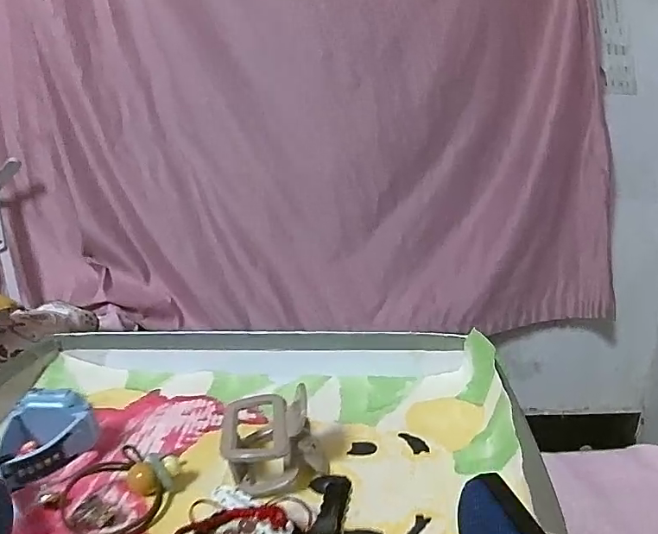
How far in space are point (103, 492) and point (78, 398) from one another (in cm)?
6.1

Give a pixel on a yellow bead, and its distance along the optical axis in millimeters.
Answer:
[140, 479], 249 millimeters

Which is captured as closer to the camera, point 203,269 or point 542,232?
point 542,232

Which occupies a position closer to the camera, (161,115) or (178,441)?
(178,441)

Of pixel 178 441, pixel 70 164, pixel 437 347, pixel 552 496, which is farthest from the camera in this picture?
pixel 70 164

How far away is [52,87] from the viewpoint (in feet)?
3.73

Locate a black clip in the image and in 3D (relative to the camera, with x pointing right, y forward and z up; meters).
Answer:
(335, 510), at (0.006, 0.242, -0.118)

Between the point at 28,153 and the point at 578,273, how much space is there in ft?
4.60

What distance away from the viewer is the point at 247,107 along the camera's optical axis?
3.741 ft

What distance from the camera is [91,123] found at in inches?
45.66

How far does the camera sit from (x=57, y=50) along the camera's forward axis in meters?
1.10

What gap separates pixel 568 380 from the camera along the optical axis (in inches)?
49.88

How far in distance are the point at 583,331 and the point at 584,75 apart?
60.6cm

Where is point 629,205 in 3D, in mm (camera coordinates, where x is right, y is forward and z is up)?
(724, 1121, 162)

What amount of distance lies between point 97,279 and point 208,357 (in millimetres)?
1005

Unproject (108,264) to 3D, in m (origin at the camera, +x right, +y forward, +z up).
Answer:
(-0.562, 1.283, 0.014)

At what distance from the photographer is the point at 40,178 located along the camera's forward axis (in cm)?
123.8

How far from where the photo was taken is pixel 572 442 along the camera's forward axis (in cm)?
131.3

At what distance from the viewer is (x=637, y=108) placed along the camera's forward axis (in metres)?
1.06
